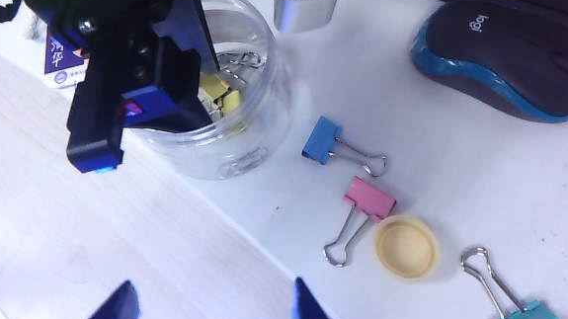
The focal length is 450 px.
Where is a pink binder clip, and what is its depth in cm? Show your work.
Location: (377, 204)
Endpoints: (338, 267), (375, 188)
Apparent size = √((375 - 338)² + (267 - 188)²) = 87 px
Real size ≈ 4.7 cm
Depth = focal length · real size / apparent size = 450 · 4.7 / 87 = 24.3 cm
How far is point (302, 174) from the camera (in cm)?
27.3
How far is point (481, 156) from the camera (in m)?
0.254
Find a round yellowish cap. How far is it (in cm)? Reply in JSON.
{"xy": [406, 245], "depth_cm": 23.8}
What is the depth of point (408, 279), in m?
0.229
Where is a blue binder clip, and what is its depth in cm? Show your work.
Location: (325, 136)
Endpoints: (310, 134), (383, 173)
Apparent size = √((383 - 310)² + (173 - 134)²) = 83 px
Real size ≈ 4.8 cm
Depth = focal length · real size / apparent size = 450 · 4.8 / 83 = 26.0 cm
